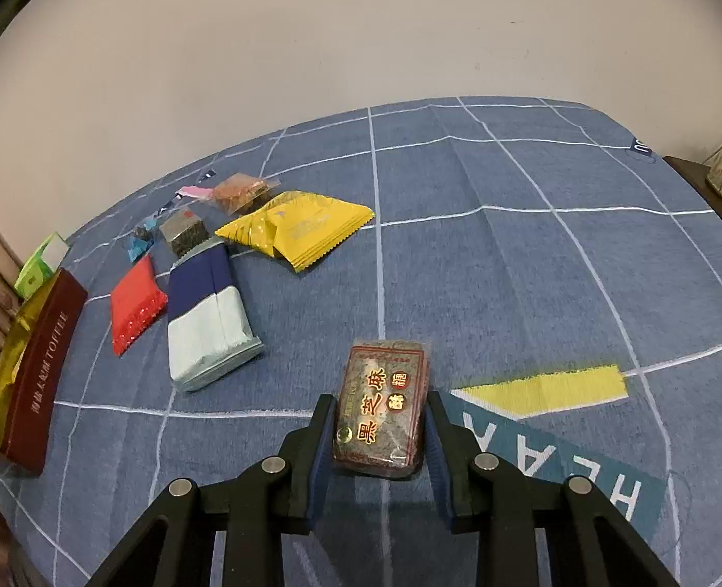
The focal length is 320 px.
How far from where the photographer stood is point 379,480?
0.106 m

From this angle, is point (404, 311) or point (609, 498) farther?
point (404, 311)

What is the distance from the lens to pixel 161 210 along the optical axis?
1.165 feet

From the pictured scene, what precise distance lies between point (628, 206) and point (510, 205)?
0.105 metres

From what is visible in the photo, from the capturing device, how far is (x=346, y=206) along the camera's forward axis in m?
0.214

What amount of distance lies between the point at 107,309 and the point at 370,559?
1.022ft

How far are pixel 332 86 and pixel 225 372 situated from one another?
0.406 metres

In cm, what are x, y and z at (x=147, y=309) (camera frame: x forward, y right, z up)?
(19.8, -16.0, -0.8)

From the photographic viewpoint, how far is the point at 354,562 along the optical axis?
85mm

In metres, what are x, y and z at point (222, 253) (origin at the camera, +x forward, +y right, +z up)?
(0.210, -0.099, 0.030)

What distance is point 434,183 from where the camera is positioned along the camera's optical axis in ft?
0.754

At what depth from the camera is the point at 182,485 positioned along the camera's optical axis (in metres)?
0.062

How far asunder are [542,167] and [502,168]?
0.036m

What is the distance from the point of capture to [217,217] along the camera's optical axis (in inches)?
11.04

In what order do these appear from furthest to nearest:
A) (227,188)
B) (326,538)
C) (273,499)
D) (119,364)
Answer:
(227,188) > (119,364) > (326,538) > (273,499)

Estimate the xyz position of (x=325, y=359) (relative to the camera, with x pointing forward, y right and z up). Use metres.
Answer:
(0.149, -0.017, -0.031)

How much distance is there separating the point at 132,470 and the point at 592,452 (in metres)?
0.233

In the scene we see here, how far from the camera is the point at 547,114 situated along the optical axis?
0.306 m

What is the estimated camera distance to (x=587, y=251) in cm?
15.5

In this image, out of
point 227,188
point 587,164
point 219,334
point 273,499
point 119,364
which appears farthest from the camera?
point 227,188

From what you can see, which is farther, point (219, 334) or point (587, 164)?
point (587, 164)

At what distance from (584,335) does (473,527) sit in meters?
0.110

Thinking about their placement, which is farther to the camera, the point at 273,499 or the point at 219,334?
the point at 219,334
